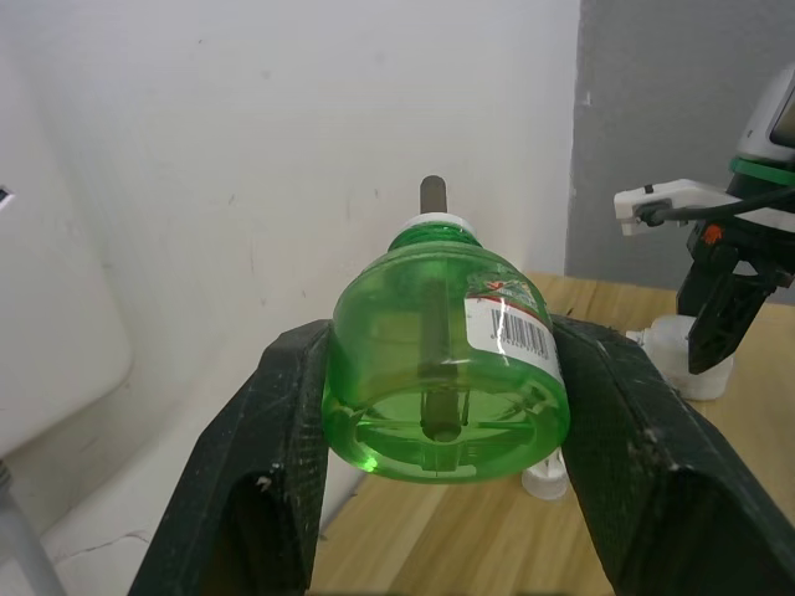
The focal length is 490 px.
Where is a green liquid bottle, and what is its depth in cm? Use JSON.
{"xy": [445, 374], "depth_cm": 7.1}
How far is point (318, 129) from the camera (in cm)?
23.7
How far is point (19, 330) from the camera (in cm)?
11.2
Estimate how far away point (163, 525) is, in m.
0.056
